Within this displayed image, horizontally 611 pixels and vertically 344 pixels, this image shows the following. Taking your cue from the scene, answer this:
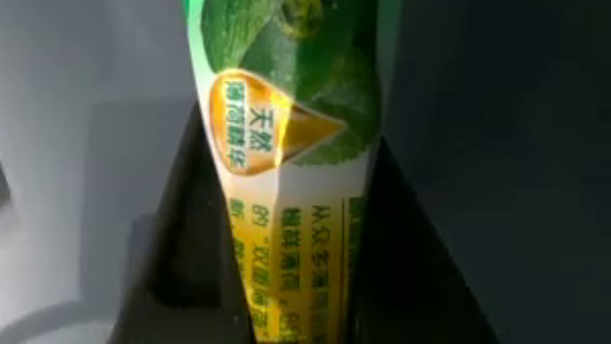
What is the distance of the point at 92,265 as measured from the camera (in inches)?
7.17

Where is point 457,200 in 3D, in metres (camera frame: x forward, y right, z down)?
(0.215, 0.046, 0.009)

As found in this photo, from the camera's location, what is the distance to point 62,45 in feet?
0.580

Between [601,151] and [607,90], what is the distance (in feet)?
0.066

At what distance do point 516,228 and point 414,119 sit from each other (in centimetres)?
4.9

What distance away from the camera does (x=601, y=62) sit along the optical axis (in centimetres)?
22.5

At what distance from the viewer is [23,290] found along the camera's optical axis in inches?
6.97

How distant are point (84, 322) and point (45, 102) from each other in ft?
0.206

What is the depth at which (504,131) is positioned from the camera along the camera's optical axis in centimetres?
21.9

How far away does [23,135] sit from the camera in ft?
0.574

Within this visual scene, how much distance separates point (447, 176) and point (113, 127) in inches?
4.09

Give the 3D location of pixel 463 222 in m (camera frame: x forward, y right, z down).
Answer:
(0.216, 0.048, 0.016)

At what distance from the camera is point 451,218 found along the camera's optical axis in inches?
8.44

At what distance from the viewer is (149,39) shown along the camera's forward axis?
0.183m
